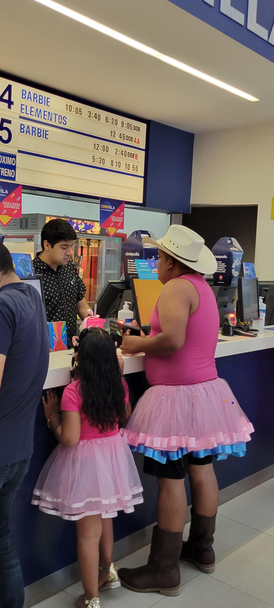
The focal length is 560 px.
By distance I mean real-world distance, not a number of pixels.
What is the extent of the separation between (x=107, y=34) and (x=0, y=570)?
10.2 ft

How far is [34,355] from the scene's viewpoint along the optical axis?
5.74 feet

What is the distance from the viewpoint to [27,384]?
1750 millimetres

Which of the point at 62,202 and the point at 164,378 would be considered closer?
the point at 164,378

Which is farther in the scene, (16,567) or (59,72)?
(59,72)

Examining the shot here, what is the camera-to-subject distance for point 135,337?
2.53 meters

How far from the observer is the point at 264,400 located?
3.81 metres

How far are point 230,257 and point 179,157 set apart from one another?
110 inches

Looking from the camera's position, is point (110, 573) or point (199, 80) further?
point (199, 80)

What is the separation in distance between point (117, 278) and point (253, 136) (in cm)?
210

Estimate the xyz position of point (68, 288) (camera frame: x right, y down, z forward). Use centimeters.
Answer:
(-44, -10, 360)

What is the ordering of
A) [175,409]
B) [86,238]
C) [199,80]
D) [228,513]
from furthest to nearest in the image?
[86,238]
[199,80]
[228,513]
[175,409]

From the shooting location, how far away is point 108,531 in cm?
240

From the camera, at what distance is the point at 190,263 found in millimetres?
2505

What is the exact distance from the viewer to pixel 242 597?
255 cm

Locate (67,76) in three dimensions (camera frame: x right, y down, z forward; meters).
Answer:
(-0.57, -1.86, 4.50)

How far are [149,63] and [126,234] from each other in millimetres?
2360

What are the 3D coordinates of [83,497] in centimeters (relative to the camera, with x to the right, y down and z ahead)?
(-21, 74, 217)

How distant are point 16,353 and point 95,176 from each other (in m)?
3.84

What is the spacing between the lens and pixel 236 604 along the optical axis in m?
2.49

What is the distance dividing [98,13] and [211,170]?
3215 millimetres

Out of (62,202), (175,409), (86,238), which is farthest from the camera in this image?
(62,202)

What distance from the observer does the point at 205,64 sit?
3978mm
